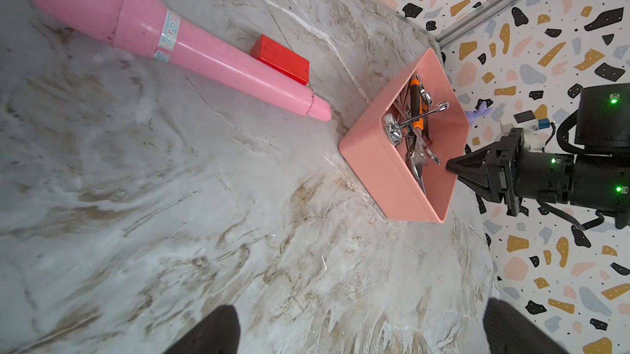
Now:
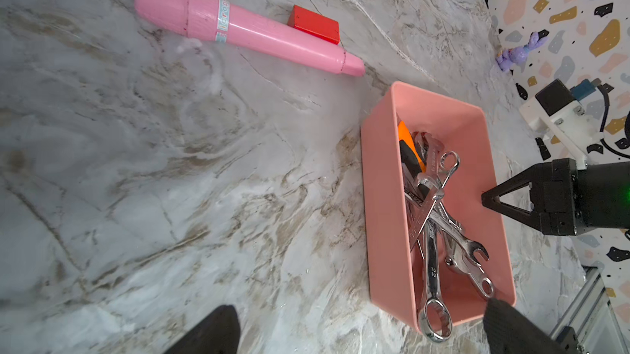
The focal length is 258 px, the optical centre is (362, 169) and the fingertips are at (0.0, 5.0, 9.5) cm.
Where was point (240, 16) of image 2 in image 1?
[192, 36]
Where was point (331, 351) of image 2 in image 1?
out of view
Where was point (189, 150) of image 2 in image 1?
[87, 198]
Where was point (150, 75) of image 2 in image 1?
[42, 87]
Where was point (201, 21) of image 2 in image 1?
[136, 33]
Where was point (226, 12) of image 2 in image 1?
[175, 29]
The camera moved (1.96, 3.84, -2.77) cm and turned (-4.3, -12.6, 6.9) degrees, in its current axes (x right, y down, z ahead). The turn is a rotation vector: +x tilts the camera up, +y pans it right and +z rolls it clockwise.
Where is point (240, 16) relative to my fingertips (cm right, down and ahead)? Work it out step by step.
In image 1: (192, 36)
Lens distortion: small, but non-square pixels can throw off triangulation
Depth ≈ 24.6 cm
Right of the camera ≈ -11.7 cm
Down from the camera ≈ -13.7 cm
From the fingertips = (right, down, depth) − fingertips = (-11.7, -13.7, 24.6) − (0.0, 5.0, 9.5) = (-11.7, -18.7, 15.1) cm
Between the fingers? no
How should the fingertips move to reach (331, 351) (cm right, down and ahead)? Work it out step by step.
In image 1: out of view, so can't triangulate
Depth ≈ 26.0 cm
Right of the camera ≈ -3.1 cm
Down from the camera ≈ 17.1 cm
From the fingertips = (right, down, depth) − fingertips = (-3.1, 17.1, 26.0) − (0.0, 5.0, 9.5) = (-3.1, 12.1, 16.5) cm
Between the fingers? no
